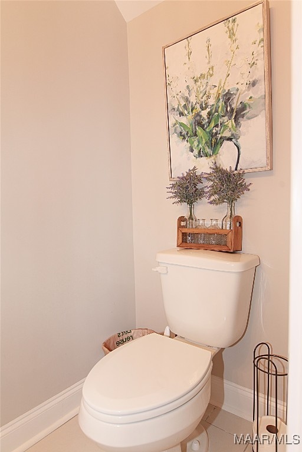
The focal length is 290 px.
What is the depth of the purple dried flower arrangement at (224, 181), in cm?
131.9
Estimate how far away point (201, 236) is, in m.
1.46
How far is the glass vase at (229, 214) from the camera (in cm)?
134.0
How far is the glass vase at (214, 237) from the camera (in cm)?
138.9
